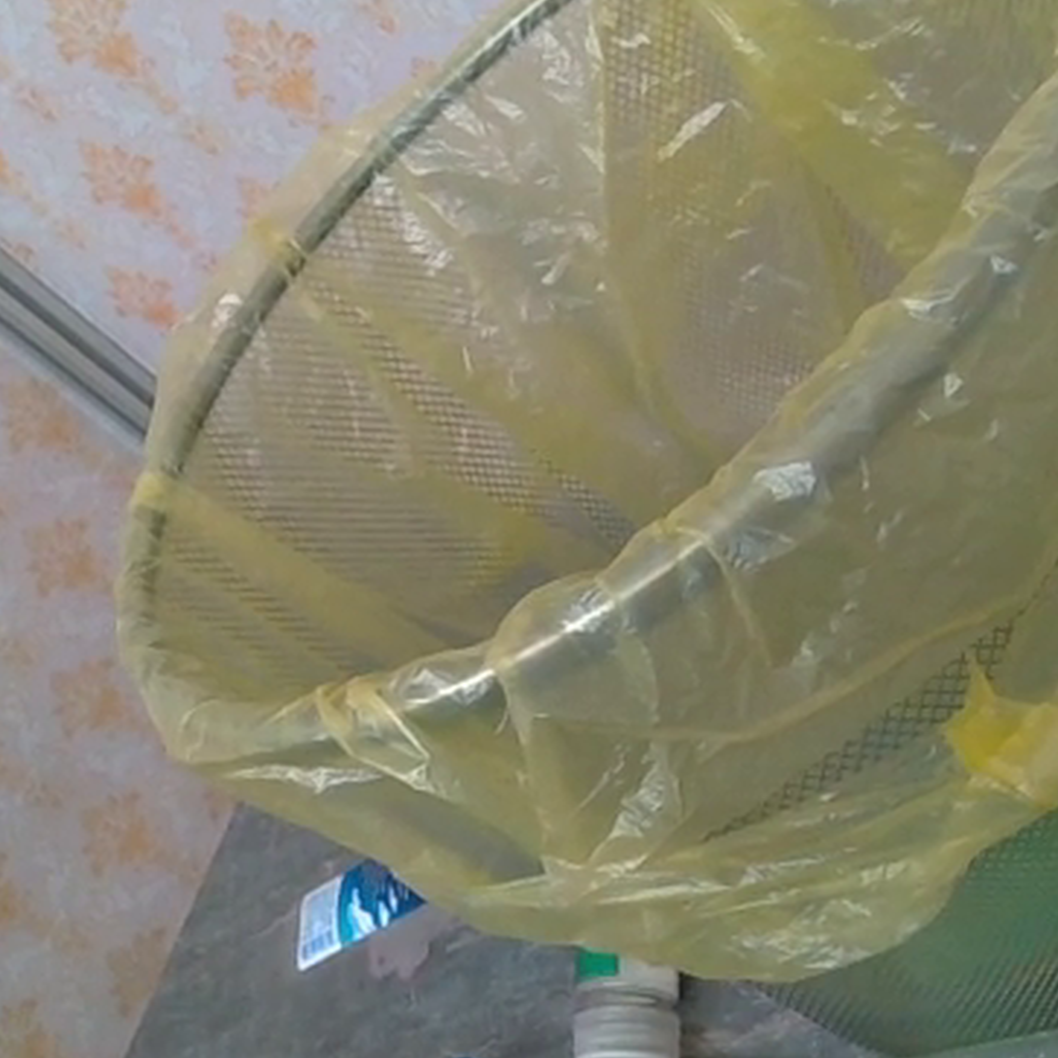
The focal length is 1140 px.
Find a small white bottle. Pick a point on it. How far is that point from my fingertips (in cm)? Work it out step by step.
Where the fingertips would meet: at (561, 1057), depth ≈ 9.3 cm
Small white bottle: at (625, 1024), depth ≈ 42.2 cm
Ahead = object depth - fingertip depth = 42.2 - 9.3 = 32.9 cm
Right of the fingertips ≈ 2.5 cm
Down from the fingertips ≈ 11.2 cm
Straight-line distance = √(ahead² + right² + down²) = √(32.9² + 2.5² + 11.2²) = 34.8 cm
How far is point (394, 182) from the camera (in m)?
0.352
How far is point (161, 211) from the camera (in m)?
0.648
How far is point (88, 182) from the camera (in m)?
0.644
